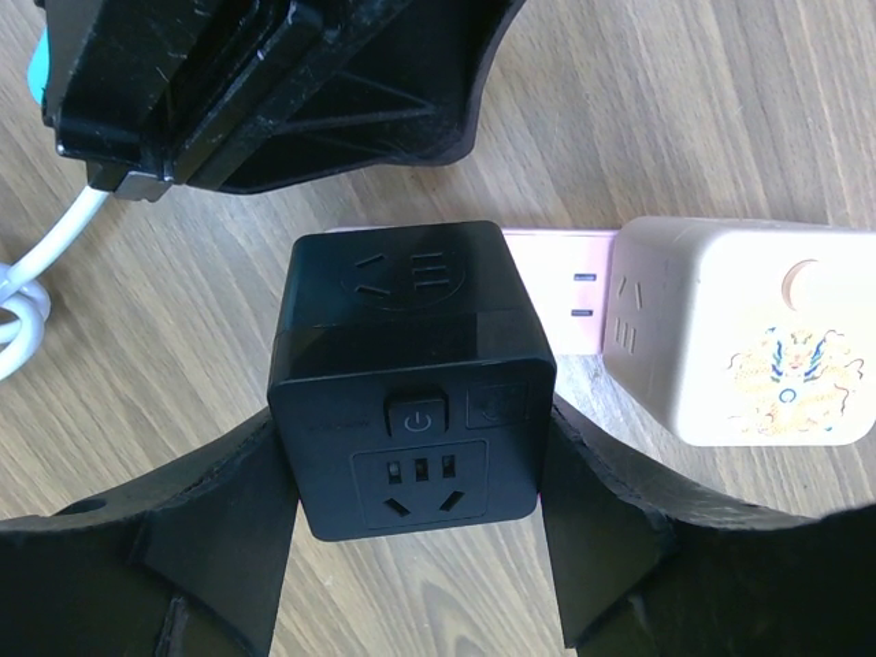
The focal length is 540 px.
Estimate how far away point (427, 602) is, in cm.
25.4
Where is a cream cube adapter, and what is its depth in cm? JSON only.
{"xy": [746, 330], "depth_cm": 13.0}
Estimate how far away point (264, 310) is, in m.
0.215
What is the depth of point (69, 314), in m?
0.213
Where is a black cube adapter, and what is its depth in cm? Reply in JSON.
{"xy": [412, 385], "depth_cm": 10.9}
